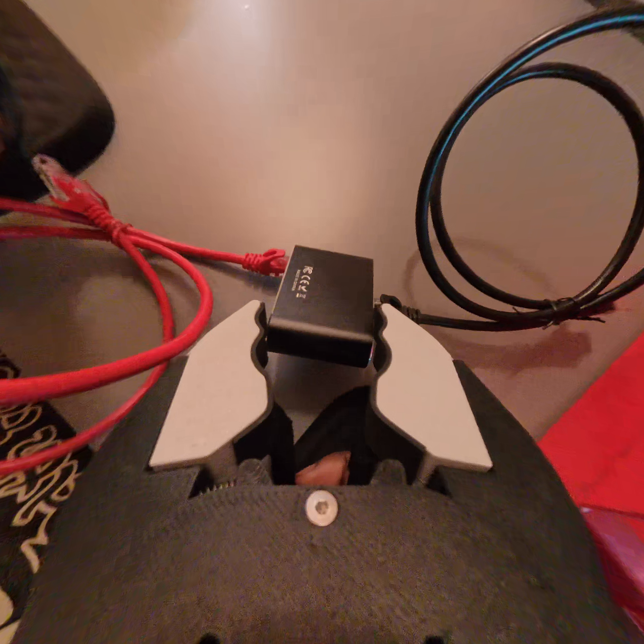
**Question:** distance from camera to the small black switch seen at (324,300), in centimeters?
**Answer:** approximately 13 centimeters

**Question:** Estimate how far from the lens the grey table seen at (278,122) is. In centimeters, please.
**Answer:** approximately 21 centimeters

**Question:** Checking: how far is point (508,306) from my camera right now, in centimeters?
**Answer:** approximately 19 centimeters

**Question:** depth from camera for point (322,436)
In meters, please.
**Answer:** approximately 0.15 meters

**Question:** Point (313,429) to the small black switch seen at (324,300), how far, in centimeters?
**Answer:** approximately 8 centimeters

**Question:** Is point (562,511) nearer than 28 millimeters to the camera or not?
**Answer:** no

